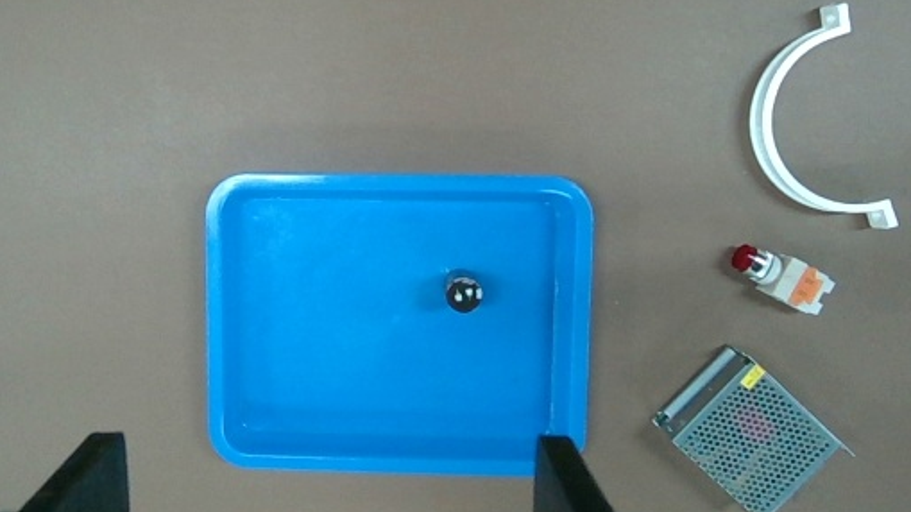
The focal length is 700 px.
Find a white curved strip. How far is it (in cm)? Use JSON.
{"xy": [836, 15], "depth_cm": 58.3}
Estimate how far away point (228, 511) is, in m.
0.65
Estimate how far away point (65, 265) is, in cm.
64.0
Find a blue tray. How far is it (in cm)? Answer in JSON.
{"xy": [346, 366], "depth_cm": 63.4}
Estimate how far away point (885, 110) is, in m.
0.60
